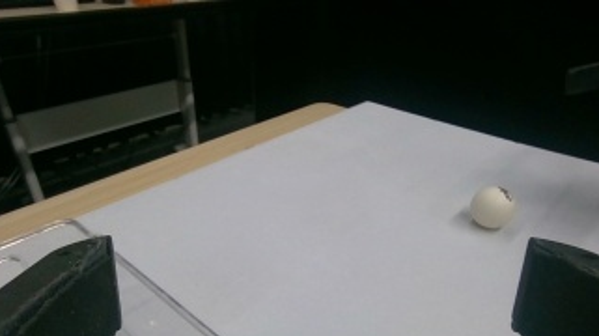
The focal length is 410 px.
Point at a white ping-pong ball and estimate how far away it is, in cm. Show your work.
Location: (493, 206)
Edge pixels: (477, 192), (506, 221)
Apparent span = √((506 - 477)² + (221 - 192)²) = 41 px
Real span ≈ 3.7 cm
Distance = focal length × real span / apparent span = 410 × 3.7 / 41 = 37.0 cm
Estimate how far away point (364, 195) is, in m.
0.45
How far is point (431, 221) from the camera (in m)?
0.41
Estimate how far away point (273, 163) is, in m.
0.52
